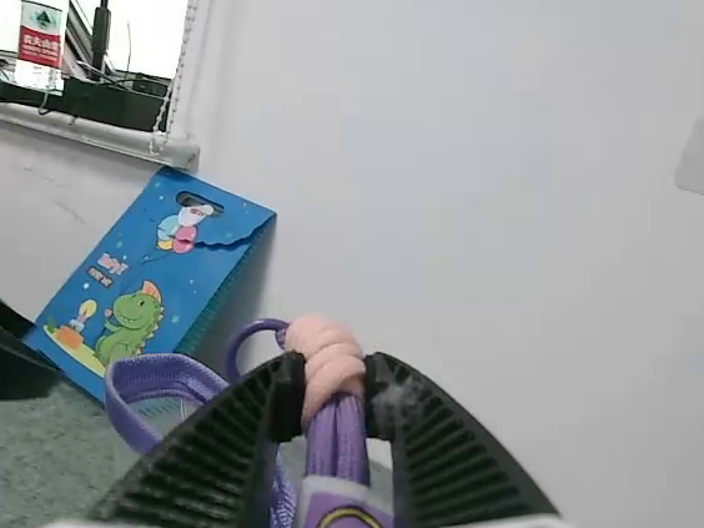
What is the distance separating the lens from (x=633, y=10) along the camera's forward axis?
0.453m

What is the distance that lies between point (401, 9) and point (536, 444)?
43.2cm

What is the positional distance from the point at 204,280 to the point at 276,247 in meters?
0.086

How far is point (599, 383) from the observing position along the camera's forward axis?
476 mm

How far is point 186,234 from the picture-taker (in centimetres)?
64.2

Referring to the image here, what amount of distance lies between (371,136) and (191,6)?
281 mm

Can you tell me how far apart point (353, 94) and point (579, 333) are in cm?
32.2

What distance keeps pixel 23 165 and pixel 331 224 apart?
20.39 inches

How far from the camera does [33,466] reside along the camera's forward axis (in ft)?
1.550

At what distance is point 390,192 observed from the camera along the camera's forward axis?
566 mm

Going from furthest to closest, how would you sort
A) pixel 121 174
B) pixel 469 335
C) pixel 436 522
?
pixel 121 174, pixel 469 335, pixel 436 522

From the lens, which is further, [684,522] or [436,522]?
[684,522]

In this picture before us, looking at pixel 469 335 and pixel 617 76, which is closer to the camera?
pixel 617 76

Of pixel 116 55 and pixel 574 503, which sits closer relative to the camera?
pixel 574 503

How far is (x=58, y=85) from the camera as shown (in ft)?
2.662

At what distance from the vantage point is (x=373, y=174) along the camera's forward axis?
1.884 ft

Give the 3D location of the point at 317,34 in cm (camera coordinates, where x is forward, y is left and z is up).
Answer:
(59.8, 3.6, 24.5)

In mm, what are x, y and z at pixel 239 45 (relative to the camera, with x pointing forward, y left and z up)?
(649, 129, 251)

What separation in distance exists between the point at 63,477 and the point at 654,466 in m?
0.480

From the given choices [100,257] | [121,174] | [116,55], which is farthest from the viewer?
[116,55]

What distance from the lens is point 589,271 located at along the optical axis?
0.477m

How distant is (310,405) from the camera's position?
115mm

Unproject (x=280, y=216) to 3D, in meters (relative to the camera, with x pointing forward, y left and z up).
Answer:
(0.634, 0.081, 0.053)
